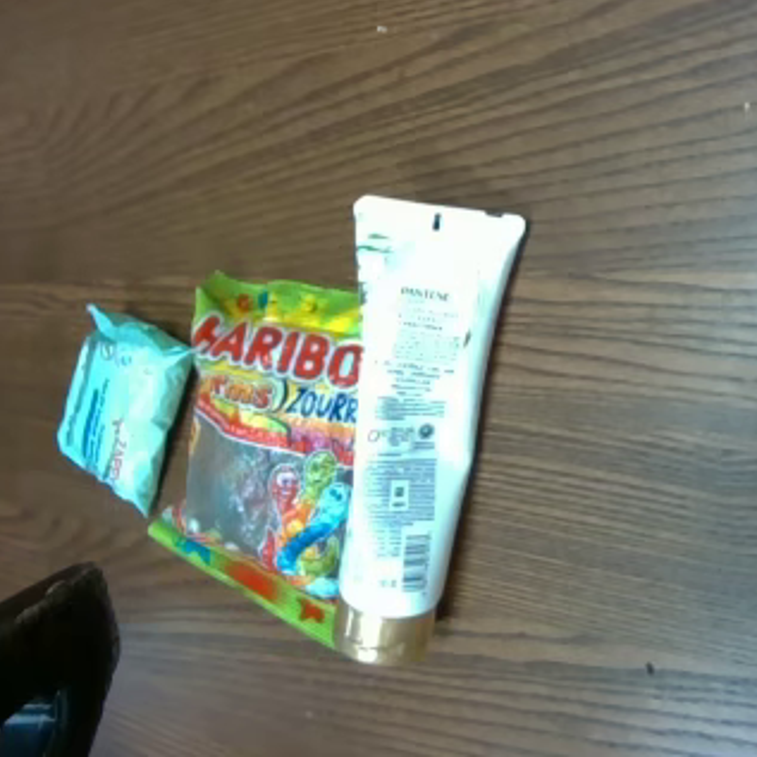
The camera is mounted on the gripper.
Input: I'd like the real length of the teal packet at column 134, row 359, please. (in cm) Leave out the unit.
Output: 10.2
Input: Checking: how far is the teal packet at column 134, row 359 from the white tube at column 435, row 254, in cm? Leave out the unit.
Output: 21.2
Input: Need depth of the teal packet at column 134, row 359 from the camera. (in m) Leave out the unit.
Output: 0.448
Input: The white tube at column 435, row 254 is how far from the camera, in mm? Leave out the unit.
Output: 351
